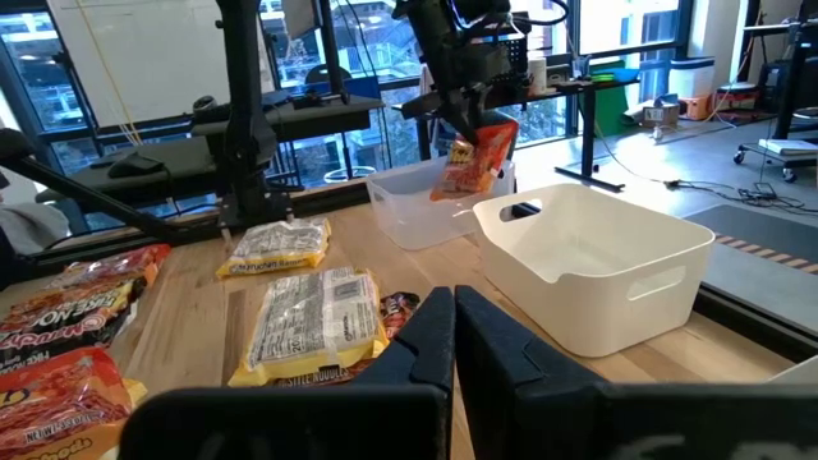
Sideways, where's the red-orange Maruchan packet near 64,396 compared to the fingertips in millimetres? Answer in JSON. Use signs: + is right. -> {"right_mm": -241}
How much more forward travel do the fingers need to be level with the red-orange Maruchan packet near 64,396 in millimetres? Answer in JSON. -> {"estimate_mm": 116}
Find how much the red-orange Maruchan packet near 64,396 is above or below the end effector axis, per the wrist camera. I need it in millimetres. Answer in JSON. Use signs: + is up. -> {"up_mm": -140}
